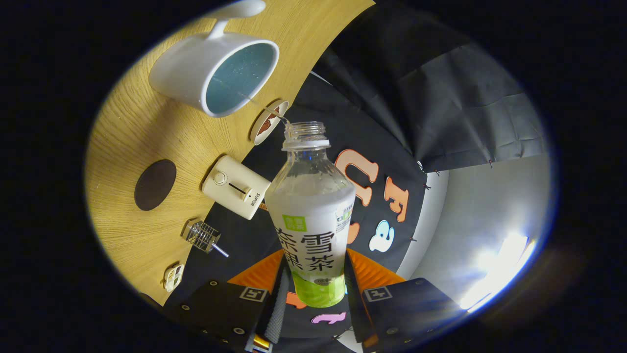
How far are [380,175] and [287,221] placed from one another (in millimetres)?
1000

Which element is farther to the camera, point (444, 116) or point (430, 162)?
point (430, 162)

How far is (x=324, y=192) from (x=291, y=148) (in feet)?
0.113

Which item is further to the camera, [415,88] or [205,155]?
[415,88]

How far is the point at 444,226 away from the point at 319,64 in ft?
8.905

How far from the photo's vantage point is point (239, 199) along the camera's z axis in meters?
0.337

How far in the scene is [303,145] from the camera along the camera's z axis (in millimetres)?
88

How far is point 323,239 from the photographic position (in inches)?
3.60

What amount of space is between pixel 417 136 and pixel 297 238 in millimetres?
1336

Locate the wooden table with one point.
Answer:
(141, 143)

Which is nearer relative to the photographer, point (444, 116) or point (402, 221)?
point (444, 116)

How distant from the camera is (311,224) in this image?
0.085 metres

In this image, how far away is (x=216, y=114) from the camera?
0.084 meters

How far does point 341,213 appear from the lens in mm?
88

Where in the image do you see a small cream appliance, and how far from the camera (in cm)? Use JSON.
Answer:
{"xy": [236, 187], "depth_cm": 33.5}

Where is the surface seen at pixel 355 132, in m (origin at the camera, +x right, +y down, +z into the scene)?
(0.238, -0.367, 0.954)

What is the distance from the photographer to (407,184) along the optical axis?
3.827ft

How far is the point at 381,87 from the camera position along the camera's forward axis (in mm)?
800

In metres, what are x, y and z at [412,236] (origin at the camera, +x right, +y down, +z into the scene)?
(0.812, 0.533, 1.147)
